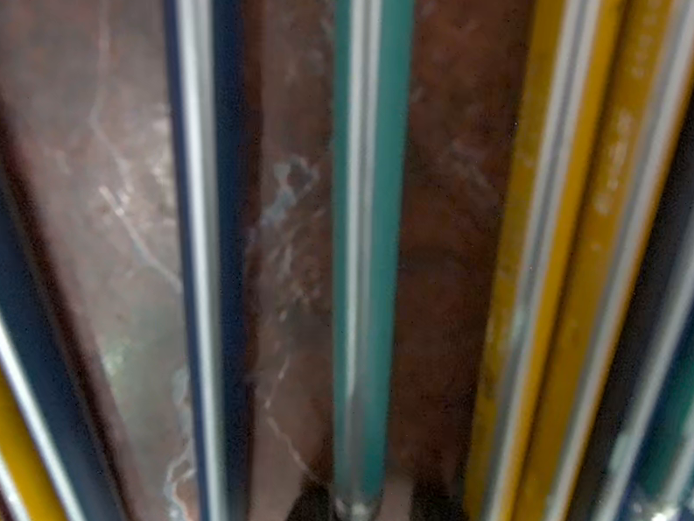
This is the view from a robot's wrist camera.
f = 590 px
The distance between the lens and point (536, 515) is 86 millimetres.
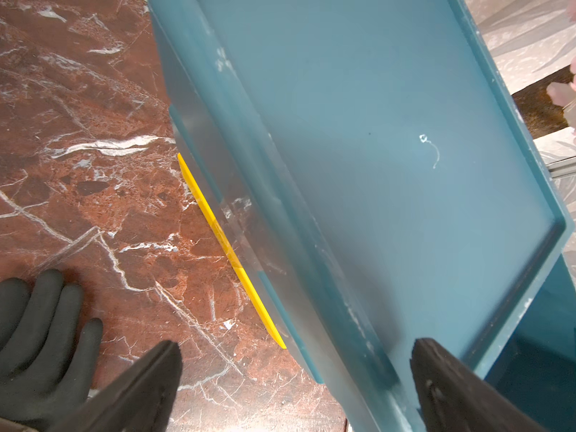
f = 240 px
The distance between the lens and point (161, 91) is 305 millimetres.
